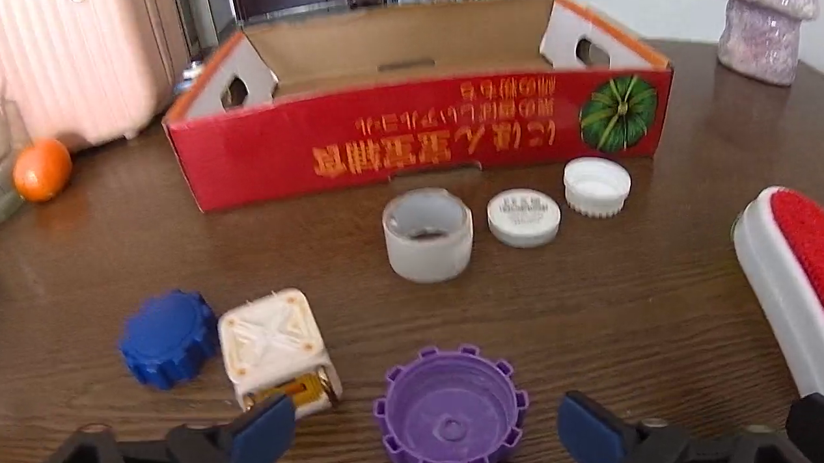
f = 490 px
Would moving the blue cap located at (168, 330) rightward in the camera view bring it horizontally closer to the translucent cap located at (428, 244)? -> yes
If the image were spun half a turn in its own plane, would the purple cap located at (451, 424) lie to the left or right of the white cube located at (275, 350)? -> left
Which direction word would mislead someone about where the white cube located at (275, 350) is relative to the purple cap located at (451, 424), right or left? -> right
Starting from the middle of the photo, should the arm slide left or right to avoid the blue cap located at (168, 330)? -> right
